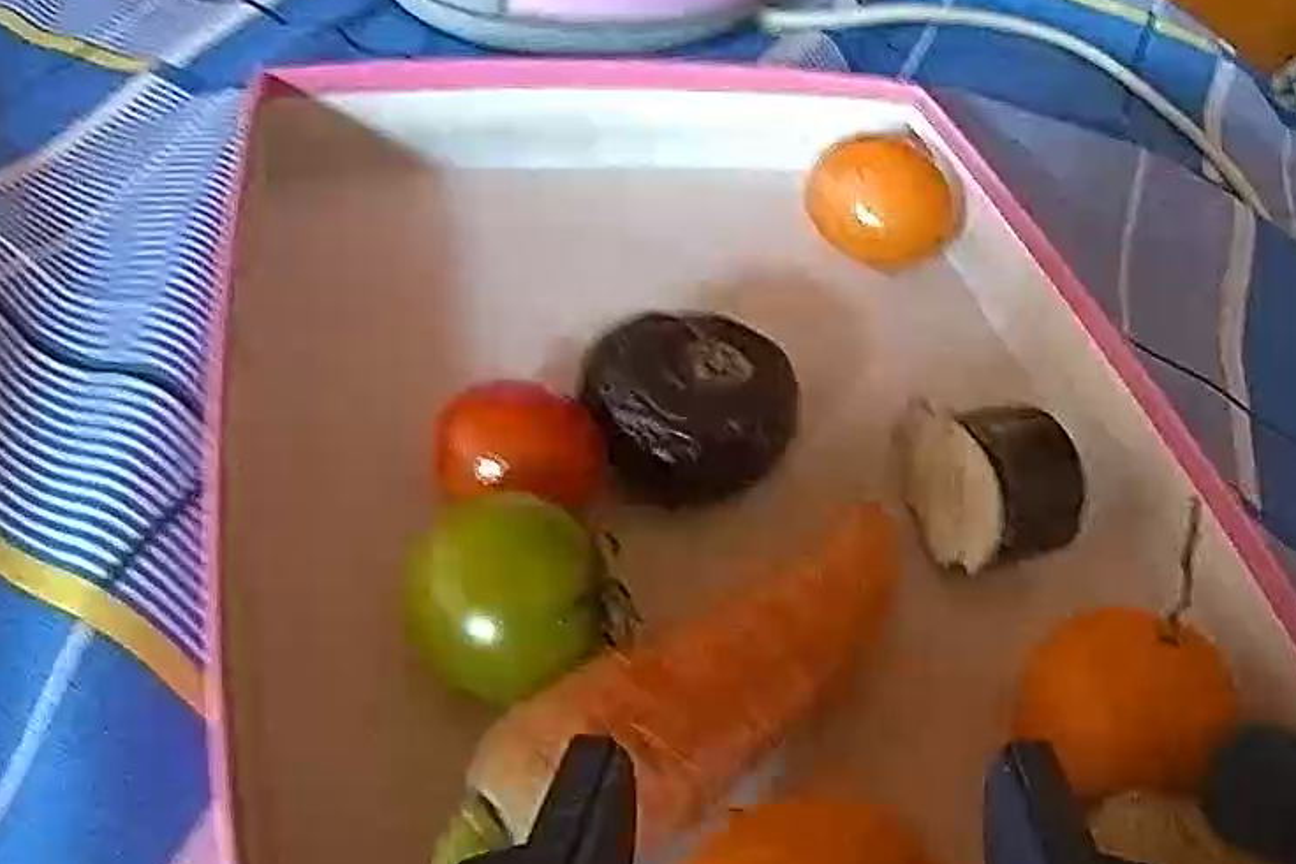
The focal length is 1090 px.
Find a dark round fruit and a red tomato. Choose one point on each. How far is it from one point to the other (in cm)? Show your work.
Dark round fruit: pixel (692, 402), depth ≈ 19.8 cm
Red tomato: pixel (516, 442), depth ≈ 17.9 cm
Offset in the image plane ≈ 2.9 cm
Depth offset = 19.8 - 17.9 = 1.9 cm
Total distance = sqrt(offset in the image plane^2 + depth offset^2) = sqrt(2.9^2 + 1.9^2) = 3.5 cm
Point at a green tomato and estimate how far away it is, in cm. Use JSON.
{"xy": [502, 592], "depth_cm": 15.2}
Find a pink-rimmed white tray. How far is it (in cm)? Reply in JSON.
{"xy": [323, 310], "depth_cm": 21.3}
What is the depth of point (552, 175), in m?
0.27
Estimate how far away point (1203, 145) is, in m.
0.41
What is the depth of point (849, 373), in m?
0.25
